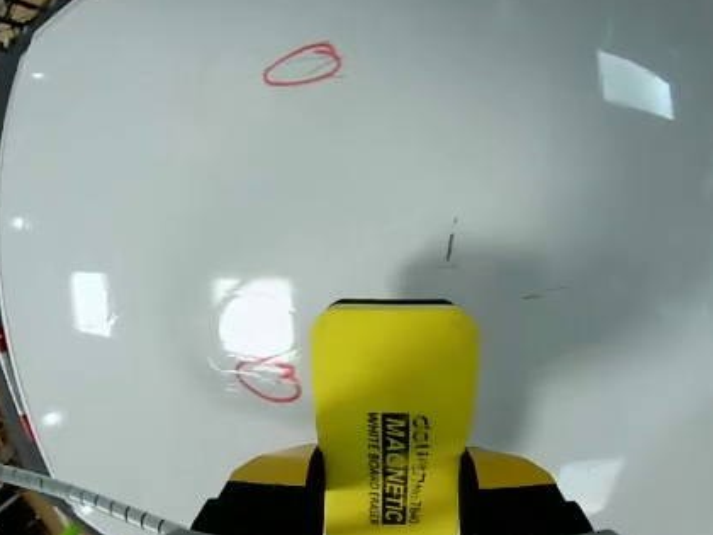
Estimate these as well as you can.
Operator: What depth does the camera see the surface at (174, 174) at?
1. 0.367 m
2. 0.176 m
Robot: 2.
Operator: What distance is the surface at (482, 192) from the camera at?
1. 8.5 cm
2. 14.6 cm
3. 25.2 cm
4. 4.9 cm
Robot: 2.
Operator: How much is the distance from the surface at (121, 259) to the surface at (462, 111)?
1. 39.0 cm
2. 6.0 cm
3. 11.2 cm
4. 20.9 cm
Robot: 4.
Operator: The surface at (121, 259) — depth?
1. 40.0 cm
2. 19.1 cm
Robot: 2.
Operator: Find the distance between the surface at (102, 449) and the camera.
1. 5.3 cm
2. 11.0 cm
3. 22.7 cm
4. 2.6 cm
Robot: 3.
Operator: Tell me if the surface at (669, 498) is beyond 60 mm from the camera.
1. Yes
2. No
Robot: 1.
